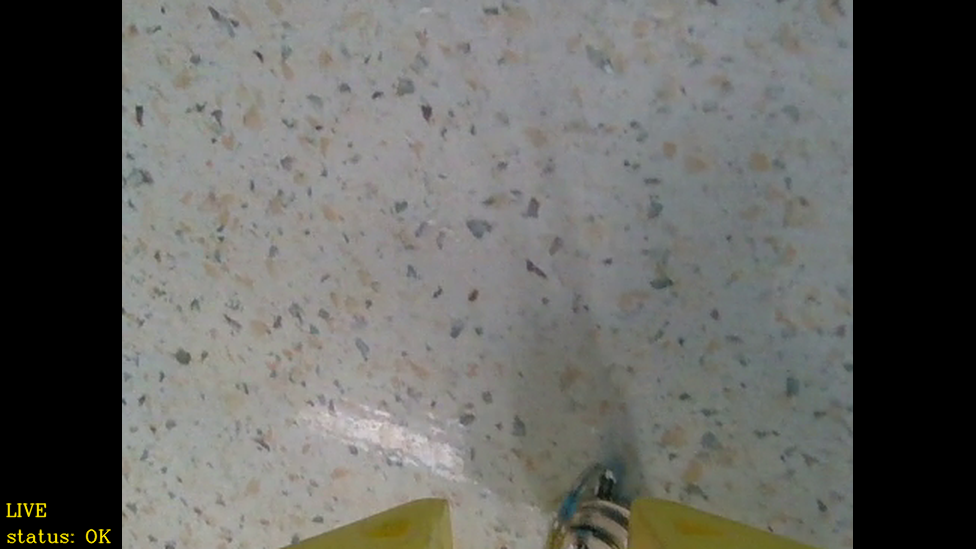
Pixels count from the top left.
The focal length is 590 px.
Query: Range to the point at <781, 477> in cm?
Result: 9.1 cm.
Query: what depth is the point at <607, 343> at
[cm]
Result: 9.7 cm.
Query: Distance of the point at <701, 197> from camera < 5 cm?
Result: No.
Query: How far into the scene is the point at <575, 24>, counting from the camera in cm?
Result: 9.2 cm.
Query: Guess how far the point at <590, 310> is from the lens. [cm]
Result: 9.7 cm.
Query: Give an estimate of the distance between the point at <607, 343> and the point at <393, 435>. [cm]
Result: 4.5 cm.
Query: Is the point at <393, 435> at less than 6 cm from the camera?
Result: No.
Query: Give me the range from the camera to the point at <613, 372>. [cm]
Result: 9.7 cm.
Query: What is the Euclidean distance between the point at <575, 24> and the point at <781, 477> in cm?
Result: 7.9 cm.
